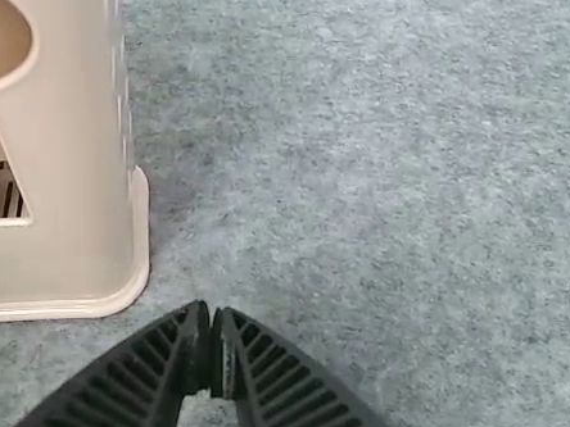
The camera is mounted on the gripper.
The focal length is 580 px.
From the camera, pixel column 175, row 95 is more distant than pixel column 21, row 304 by 6.6 centimetres.
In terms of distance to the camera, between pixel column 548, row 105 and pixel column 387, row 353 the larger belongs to pixel column 548, row 105.
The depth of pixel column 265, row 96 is 24.7 centimetres.
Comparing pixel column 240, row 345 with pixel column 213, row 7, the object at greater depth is pixel column 213, row 7.
